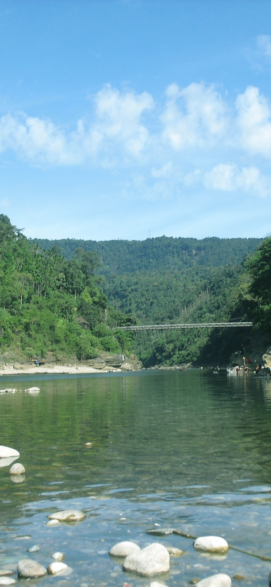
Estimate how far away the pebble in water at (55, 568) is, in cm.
453.1
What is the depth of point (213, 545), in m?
4.891
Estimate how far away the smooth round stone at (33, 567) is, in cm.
445.3
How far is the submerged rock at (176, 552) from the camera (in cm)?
485.2
